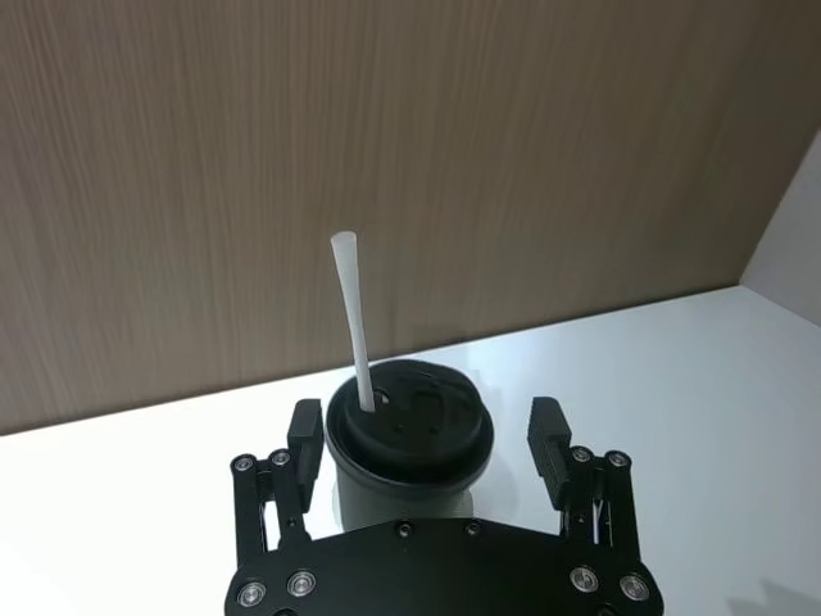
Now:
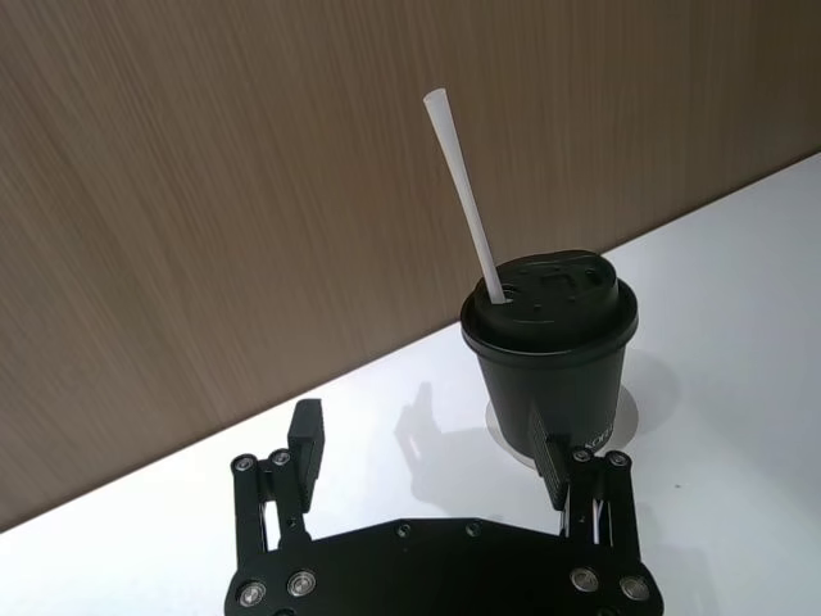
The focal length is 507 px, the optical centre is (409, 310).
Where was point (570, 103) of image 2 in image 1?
[512, 196]
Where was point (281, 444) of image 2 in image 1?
[116, 462]
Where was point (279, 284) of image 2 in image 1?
[163, 292]
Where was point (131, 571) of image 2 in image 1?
out of view
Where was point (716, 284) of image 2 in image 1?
[582, 401]
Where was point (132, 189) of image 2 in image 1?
[10, 155]
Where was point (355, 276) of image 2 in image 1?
[250, 302]
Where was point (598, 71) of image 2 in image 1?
[547, 175]
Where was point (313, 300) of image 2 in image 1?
[197, 315]
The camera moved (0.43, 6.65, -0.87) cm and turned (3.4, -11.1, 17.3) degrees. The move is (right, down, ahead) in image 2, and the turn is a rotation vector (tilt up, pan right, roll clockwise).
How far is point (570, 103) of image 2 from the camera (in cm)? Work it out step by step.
In image 1: (512, 196)
Lens distortion: small
Without the rotation = (512, 196) rotated by (-3.4, 11.1, -17.3) degrees = (579, 180)
Disparity in y = 180 - 103 = 77 px
Pixels from centre = 180 - 310 = -130 px
Depth = (focal length * move down - pixels from centre * move ahead) / disparity = (507 * 6.65 - (-130) * (-0.87)) / 77 = (3371.55 - 113.1) / 77 = 3258.45 / 77 = 42.3 cm
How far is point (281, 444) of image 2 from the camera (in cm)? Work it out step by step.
In image 1: (116, 462)
Lens distortion: small
Without the rotation = (116, 462) rotated by (-3.4, 11.1, -17.3) degrees = (286, 544)
Disparity in y = 544 - 444 = 100 px
Pixels from centre = 544 - 310 = 234 px
Depth = (focal length * move down - pixels from centre * move ahead) / disparity = (507 * 6.65 - 234 * (-0.87)) / 100 = (3371.55 - (-203.58)) / 100 = 3575.13 / 100 = 35.8 cm
